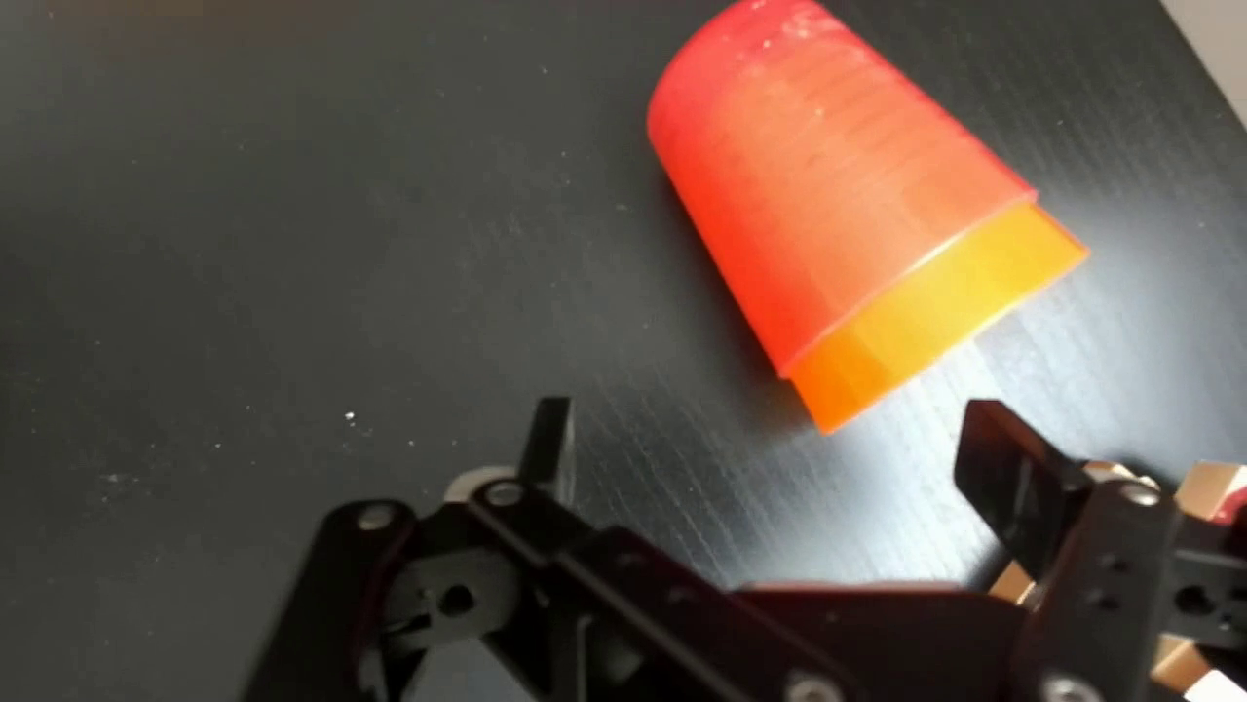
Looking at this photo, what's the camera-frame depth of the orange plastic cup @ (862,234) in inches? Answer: 6.4 in
